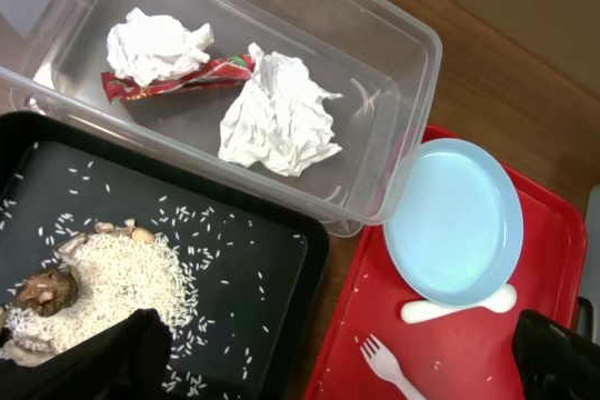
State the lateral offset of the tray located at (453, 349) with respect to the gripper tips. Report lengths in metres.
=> 0.124m to the right
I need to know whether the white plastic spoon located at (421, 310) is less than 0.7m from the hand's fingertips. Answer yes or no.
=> Yes
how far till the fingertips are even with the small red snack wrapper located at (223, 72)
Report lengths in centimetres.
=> ~27.1cm
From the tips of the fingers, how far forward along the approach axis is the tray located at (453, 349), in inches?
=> ~8.4in
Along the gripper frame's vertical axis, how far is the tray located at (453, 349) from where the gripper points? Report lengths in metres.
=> 0.248m down
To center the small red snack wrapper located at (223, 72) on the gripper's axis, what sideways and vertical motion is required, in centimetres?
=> 10.6cm to the left, 3.4cm up
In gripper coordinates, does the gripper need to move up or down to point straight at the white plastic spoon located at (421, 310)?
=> Down
